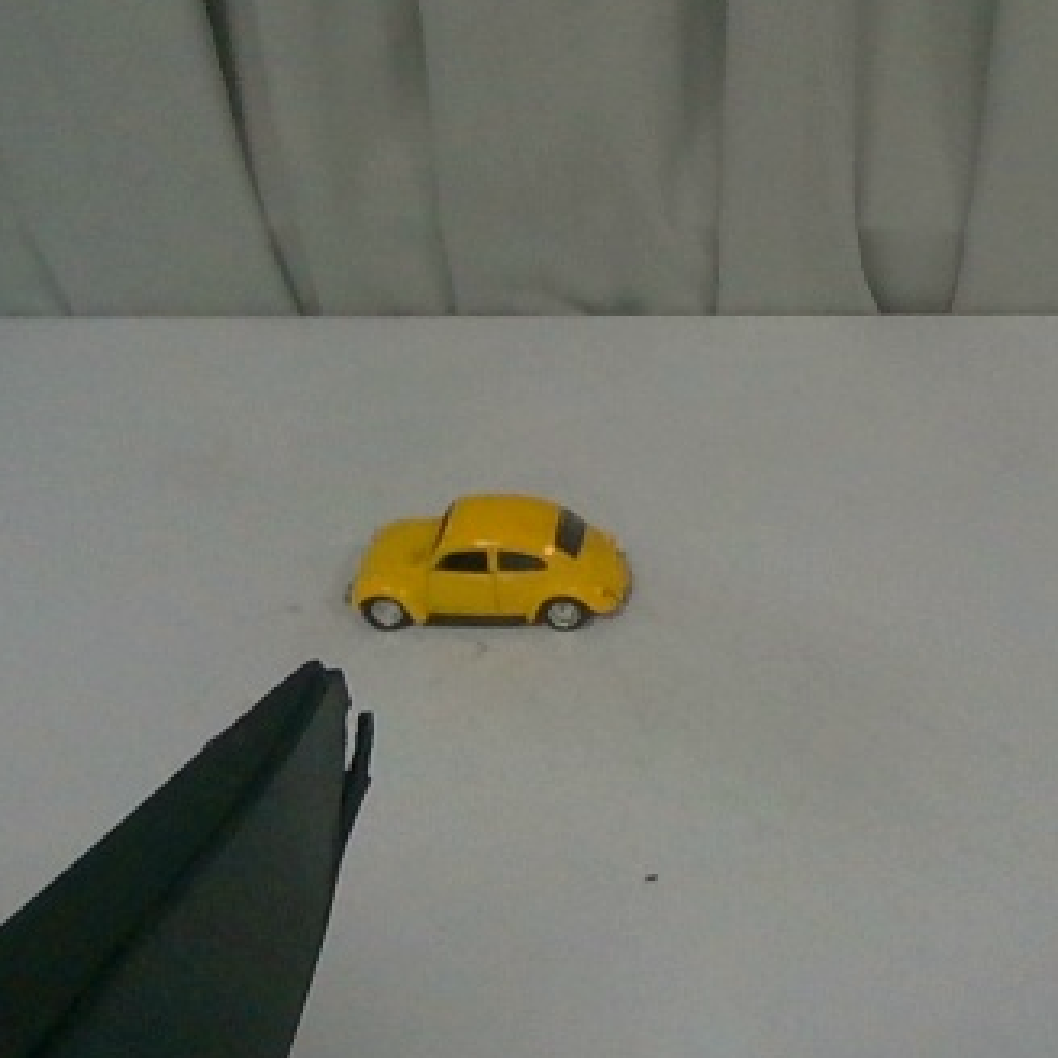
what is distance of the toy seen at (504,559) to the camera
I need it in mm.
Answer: about 456mm
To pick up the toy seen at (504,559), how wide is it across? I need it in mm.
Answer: about 46mm
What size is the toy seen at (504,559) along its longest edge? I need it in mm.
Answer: about 97mm
